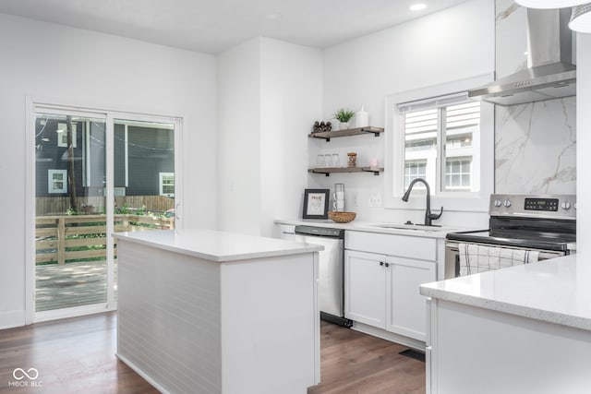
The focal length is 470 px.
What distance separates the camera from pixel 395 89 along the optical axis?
14.1 feet

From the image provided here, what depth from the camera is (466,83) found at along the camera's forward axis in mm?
3719

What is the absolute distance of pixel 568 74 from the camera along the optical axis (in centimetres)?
269

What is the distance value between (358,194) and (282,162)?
2.76ft

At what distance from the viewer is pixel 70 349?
348 cm

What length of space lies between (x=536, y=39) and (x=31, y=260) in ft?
14.3

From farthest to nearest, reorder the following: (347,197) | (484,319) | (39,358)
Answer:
1. (347,197)
2. (39,358)
3. (484,319)

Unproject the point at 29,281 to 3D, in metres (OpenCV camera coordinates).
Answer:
(-2.36, 0.75, 4.18)

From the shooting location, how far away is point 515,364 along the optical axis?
1162mm

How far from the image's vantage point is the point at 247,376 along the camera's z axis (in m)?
2.35

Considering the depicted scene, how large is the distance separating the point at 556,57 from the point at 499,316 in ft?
7.91

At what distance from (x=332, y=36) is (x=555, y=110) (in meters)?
2.24

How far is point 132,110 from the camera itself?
15.7ft

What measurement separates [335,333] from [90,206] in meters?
2.64

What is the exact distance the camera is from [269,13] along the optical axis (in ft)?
13.3

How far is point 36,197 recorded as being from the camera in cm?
427

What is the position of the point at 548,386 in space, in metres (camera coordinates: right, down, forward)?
(0.59, 0.44, 1.10)

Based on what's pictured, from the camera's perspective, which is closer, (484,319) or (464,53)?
(484,319)

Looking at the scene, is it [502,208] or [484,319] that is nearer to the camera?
[484,319]

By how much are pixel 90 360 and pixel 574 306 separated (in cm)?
311

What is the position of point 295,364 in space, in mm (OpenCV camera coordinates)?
(-2, 904, 2537)

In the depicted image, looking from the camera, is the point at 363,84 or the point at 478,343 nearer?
the point at 478,343

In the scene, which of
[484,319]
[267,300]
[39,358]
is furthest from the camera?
[39,358]
